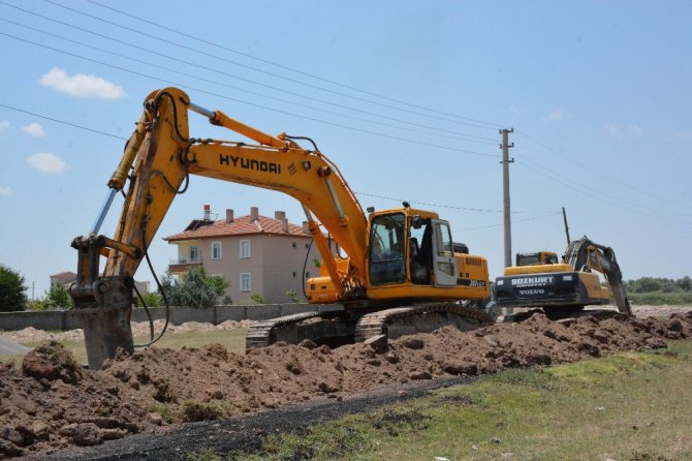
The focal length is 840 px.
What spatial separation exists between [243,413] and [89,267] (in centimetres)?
306

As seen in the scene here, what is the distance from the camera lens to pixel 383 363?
14.0 metres

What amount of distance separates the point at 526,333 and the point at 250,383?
788 cm

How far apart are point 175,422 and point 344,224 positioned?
25.3 feet

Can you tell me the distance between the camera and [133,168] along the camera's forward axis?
12.6 metres

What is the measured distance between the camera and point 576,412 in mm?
10523

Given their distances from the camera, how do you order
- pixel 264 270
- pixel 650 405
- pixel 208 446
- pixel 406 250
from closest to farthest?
pixel 208 446 → pixel 650 405 → pixel 406 250 → pixel 264 270

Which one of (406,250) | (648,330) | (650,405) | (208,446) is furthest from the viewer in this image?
(648,330)

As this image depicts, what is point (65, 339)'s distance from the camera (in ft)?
101

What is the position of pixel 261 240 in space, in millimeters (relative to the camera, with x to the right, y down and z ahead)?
(-6587, 768, 65562)

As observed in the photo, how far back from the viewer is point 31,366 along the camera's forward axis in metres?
9.73

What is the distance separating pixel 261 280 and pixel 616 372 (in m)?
51.7

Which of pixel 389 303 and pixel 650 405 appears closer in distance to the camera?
pixel 650 405

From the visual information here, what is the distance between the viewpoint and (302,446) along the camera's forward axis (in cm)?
827

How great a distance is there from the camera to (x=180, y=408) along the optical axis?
10.2m

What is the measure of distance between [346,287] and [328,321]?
841 millimetres

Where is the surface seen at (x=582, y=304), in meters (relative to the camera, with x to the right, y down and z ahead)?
(6.38, 2.00, 22.66)

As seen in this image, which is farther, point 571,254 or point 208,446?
point 571,254

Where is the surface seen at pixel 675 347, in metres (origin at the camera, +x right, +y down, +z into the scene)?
(7.67, 2.72, 19.47)

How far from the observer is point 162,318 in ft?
118

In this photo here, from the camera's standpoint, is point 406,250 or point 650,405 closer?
point 650,405

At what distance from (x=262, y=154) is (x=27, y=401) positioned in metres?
7.04

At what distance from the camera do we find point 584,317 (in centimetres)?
2108
